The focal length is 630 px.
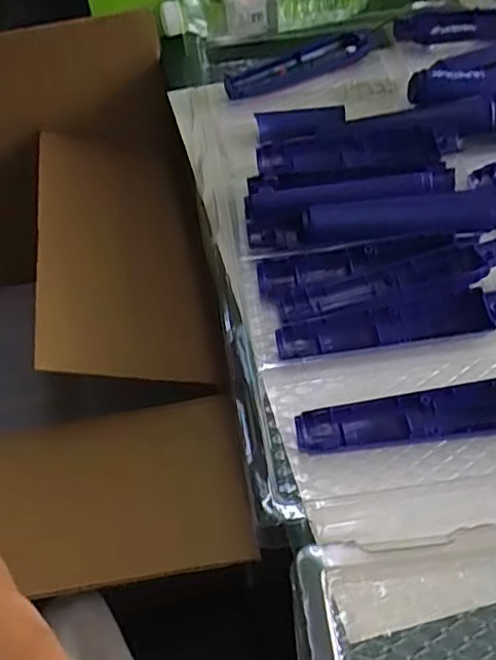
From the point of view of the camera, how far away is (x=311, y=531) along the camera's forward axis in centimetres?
36.1

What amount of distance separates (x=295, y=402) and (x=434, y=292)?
0.428 feet

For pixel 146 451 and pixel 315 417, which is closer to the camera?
pixel 315 417

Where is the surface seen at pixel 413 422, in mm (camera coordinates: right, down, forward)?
(109, 61, 415)

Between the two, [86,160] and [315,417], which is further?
[86,160]

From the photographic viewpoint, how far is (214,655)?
0.546 metres

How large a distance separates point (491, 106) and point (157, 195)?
18.24 inches

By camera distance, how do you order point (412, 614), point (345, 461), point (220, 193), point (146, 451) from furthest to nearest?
point (146, 451) → point (220, 193) → point (345, 461) → point (412, 614)

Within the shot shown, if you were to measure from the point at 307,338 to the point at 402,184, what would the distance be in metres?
0.161

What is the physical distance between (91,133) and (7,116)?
3.79 inches

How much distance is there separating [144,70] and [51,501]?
19.92 inches

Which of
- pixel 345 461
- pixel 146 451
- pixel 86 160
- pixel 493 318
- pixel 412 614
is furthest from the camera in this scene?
pixel 86 160

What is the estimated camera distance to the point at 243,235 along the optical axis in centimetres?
52.3

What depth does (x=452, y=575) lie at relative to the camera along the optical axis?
0.349 m

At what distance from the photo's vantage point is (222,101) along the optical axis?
0.656m

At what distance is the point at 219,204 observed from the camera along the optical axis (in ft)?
1.794

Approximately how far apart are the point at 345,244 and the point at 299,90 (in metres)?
0.265

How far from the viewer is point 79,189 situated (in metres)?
0.850

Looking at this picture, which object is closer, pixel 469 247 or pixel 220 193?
pixel 469 247

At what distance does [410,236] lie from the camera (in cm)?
49.2

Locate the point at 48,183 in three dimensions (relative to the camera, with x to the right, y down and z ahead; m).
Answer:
(-0.258, -0.189, 0.832)

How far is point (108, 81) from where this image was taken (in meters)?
0.723

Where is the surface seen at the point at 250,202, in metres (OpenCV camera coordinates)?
(0.002, -0.102, 0.520)
